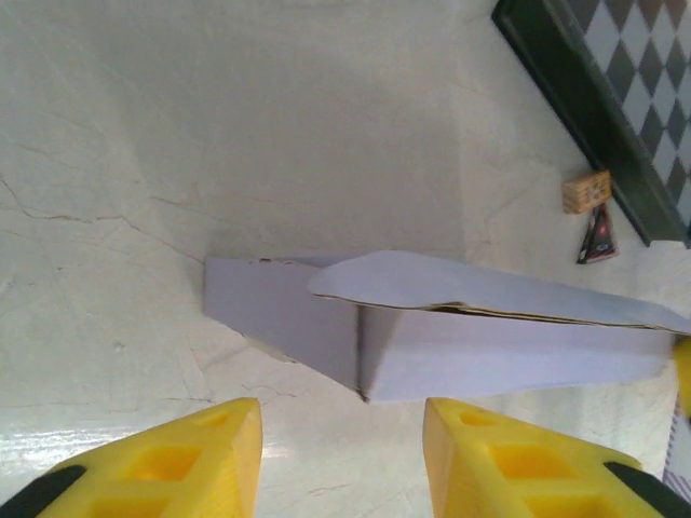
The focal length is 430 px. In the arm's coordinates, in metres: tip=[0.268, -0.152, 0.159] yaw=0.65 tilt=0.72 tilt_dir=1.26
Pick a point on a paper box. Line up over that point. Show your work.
Paper box: at (402, 326)
Going straight down, the gripper lands at: (171, 318)
Error right in the image ≈ 0.018 m
Error up in the image ≈ 0.017 m
Image right, in the arm's axes = (cos(yaw), sin(yaw)) = (cos(0.65), sin(0.65)) = (0.796, 0.605)
Image up, in the arm's axes = (-sin(yaw), cos(yaw)) = (-0.605, 0.796)
Move = error right * image right + error up * image up = 0.018 * (0.796, 0.605) + 0.017 * (-0.605, 0.796) = (0.004, 0.024) m
Goal = tip + move = (0.268, -0.152) + (0.004, 0.024) = (0.272, -0.128) m
Distance to move = sqrt(0.004^2 + 0.024^2) = 0.024 m
Lined up before the move (within 0.02 m)? 0.024 >= 0.02, so no
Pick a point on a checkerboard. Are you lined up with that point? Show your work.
Checkerboard: at (637, 40)
Going straight down, the gripper lands at: (171, 318)
Error right in the image ≈ 0.374 m
Error up in the image ≈ 0.204 m
Image right, in the arm's axes = (cos(yaw), sin(yaw)) = (cos(0.65), sin(0.65)) = (0.796, 0.605)
Image up, in the arm's axes = (-sin(yaw), cos(yaw)) = (-0.605, 0.796)
Move = error right * image right + error up * image up = 0.374 * (0.796, 0.605) + 0.204 * (-0.605, 0.796) = (0.174, 0.389) m
Goal = tip + move = (0.268, -0.152) + (0.174, 0.389) = (0.442, 0.237) m
Distance to move = sqrt(0.174^2 + 0.389^2) = 0.426 m
Lined up (within 0.02 m)? 0.426 >= 0.02, so no
